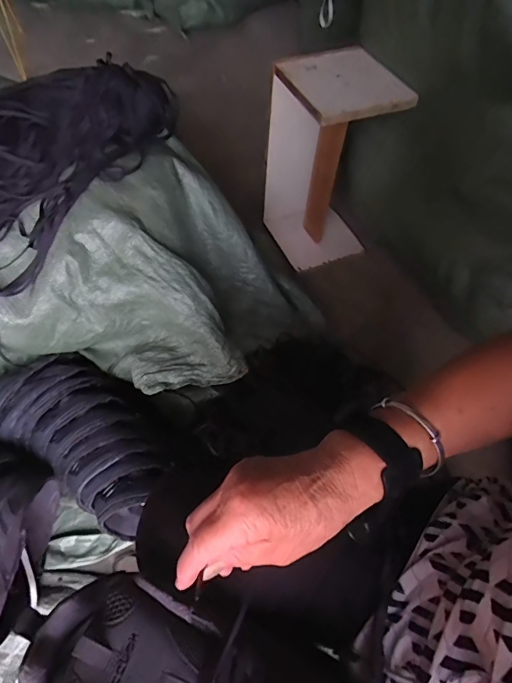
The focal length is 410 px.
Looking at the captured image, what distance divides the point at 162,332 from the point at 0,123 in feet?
1.32

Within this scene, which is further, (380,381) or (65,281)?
(380,381)

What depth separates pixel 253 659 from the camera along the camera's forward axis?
0.28m

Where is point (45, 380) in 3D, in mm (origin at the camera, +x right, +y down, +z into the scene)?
(-366, 68, 705)

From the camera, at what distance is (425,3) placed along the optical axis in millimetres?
633

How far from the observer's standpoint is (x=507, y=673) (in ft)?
0.64

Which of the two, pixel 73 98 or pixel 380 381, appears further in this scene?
pixel 380 381

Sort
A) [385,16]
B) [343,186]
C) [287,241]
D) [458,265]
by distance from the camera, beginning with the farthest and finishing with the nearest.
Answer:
[287,241] > [343,186] > [458,265] > [385,16]

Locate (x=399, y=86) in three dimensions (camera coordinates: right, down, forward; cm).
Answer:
(30.9, -54.8, 87.4)

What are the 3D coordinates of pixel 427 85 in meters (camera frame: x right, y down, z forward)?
(0.304, -0.454, 0.721)

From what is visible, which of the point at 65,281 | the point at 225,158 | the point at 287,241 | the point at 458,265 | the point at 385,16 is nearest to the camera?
the point at 65,281

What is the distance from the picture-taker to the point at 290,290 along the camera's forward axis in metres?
0.95

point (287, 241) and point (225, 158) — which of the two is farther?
point (225, 158)

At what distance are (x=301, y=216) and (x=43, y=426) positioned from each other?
807 millimetres

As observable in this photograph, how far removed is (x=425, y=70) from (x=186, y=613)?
2.819ft

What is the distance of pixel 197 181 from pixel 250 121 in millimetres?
1176

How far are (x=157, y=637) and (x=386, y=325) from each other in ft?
2.96

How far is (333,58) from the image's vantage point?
2.728 ft

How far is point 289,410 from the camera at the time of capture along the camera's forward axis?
816mm

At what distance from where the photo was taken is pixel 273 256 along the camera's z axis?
1.08m

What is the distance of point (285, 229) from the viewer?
1.15m

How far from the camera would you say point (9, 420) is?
0.68m

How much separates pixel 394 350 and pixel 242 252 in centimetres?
48.1
